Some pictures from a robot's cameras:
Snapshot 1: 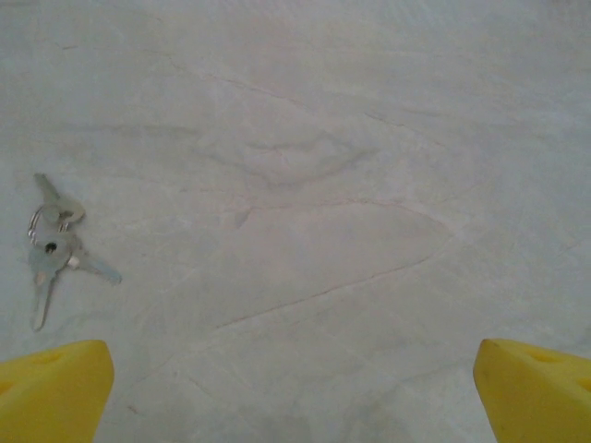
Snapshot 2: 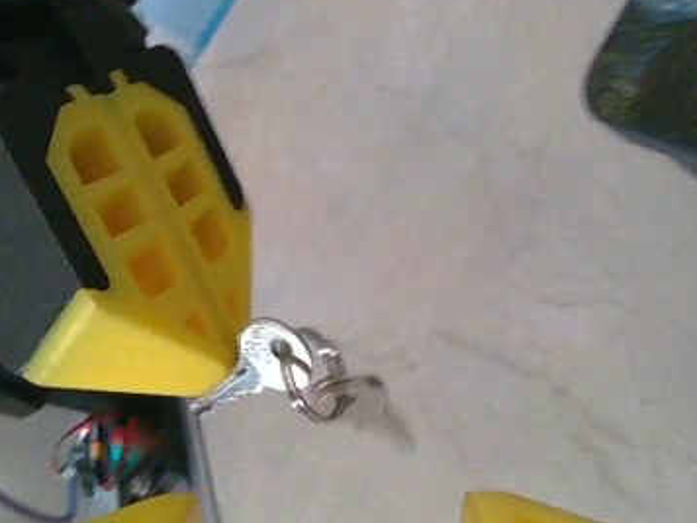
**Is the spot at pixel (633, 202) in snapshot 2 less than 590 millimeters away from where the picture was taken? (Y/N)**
Y

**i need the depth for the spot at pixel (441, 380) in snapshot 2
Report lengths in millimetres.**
About 321 millimeters.

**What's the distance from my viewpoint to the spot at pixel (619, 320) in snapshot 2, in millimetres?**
265 millimeters from the camera.

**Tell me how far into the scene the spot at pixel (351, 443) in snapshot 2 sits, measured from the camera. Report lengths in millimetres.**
It's roughly 351 millimeters from the lens.

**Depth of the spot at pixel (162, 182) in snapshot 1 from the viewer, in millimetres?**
The spot at pixel (162, 182) in snapshot 1 sits about 184 millimeters away.

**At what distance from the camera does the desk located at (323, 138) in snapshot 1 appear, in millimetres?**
That's 205 millimeters.

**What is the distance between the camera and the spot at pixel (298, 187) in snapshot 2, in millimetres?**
Maybe 461 millimeters.

